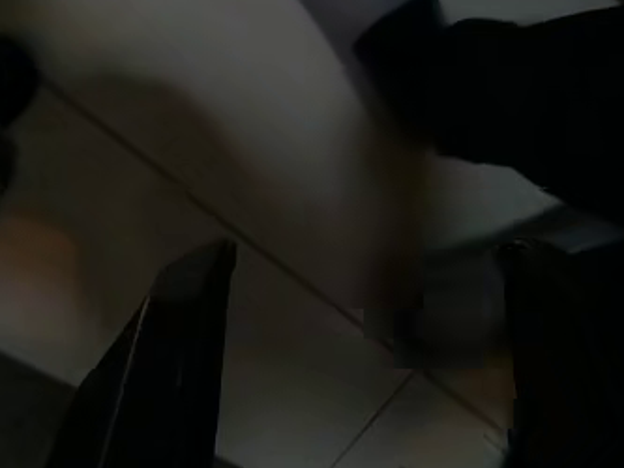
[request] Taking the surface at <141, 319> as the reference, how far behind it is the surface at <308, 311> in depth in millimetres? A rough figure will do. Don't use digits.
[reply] six hundred eight millimetres
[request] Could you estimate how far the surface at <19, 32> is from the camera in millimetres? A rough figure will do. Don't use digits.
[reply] five hundred thirty-six millimetres
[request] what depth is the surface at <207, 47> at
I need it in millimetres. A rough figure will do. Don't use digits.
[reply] five hundred seventy-six millimetres
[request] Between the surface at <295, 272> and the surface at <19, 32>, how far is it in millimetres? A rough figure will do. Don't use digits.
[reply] three hundred two millimetres
